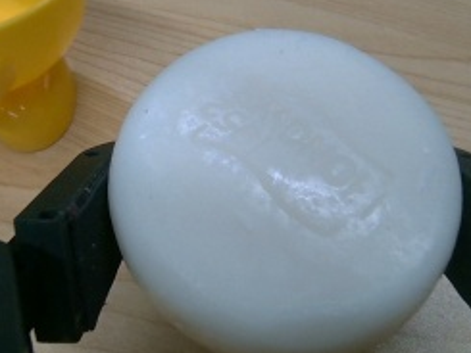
[INFO] depth to the soap at (285, 187): 3 inches
